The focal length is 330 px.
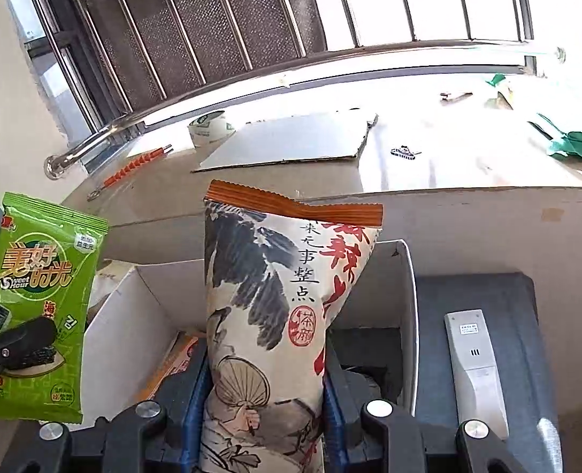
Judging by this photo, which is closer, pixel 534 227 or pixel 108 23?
pixel 534 227

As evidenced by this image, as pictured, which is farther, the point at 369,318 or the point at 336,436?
the point at 369,318

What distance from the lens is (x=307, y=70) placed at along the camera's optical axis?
2.203 ft

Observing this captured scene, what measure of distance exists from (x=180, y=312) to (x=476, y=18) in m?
0.79

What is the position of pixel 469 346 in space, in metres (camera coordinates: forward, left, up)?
(0.272, -0.175, -0.101)

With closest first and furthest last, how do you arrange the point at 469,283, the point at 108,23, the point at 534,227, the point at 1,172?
the point at 534,227, the point at 469,283, the point at 1,172, the point at 108,23

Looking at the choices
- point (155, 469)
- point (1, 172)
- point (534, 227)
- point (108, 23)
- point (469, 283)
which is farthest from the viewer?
point (108, 23)

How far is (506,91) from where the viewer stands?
45.7 centimetres

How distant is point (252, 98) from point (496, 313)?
0.76 meters

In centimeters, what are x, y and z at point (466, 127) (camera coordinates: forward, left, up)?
(41.7, -26.0, 16.3)

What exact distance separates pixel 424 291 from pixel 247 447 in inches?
13.20

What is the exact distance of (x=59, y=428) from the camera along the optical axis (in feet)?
0.18

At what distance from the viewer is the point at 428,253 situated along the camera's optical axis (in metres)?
0.36

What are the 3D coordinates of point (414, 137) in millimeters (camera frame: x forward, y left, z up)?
(424, -173, 140)

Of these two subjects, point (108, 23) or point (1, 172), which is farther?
point (108, 23)

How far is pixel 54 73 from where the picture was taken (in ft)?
2.16

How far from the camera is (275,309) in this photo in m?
0.09

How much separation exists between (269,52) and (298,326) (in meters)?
0.73

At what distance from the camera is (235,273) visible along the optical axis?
9.9 cm

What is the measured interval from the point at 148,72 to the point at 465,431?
925mm

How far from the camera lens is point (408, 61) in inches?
27.63

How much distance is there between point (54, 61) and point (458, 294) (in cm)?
106.4

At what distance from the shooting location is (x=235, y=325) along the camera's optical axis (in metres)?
0.09
